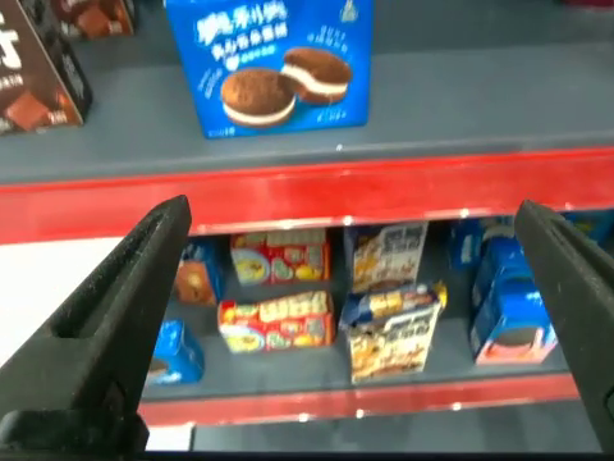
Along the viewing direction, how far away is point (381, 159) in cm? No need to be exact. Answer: Point (381, 159) sits about 27 centimetres away.
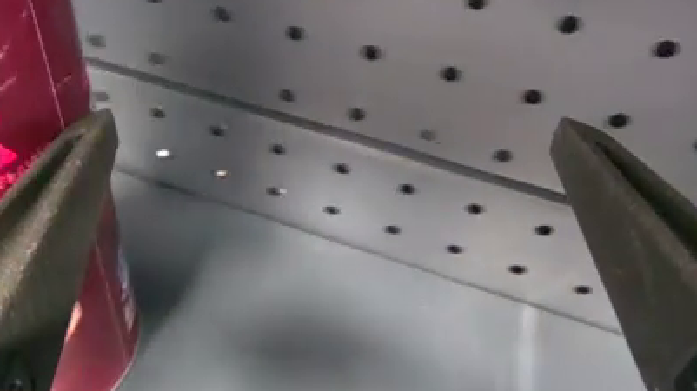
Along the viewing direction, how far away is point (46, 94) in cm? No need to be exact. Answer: Point (46, 94) sits about 11 centimetres away.
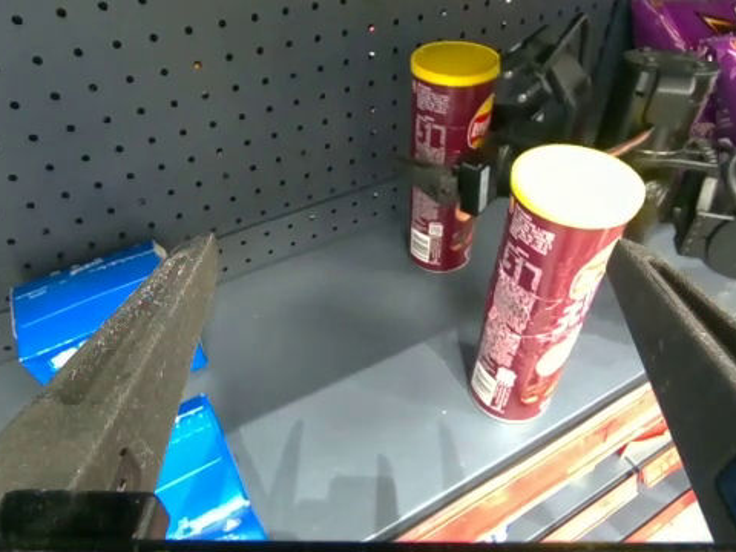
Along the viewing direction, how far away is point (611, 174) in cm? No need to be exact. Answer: Point (611, 174) sits about 27 centimetres away.
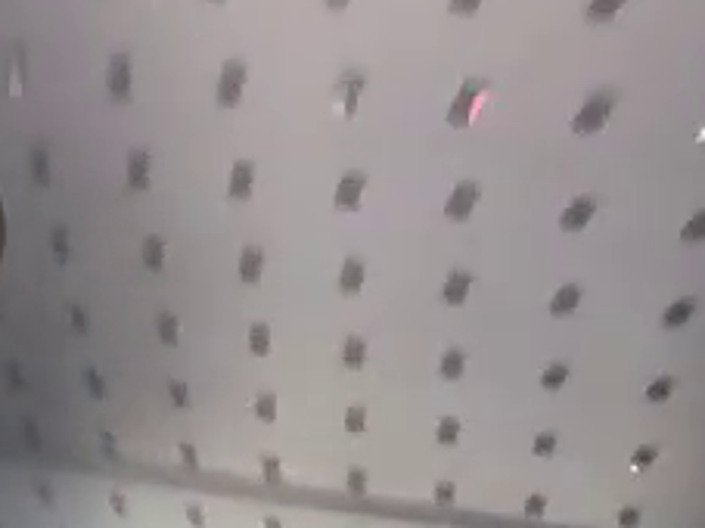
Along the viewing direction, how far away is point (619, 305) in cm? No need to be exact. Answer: Point (619, 305) sits about 24 centimetres away.
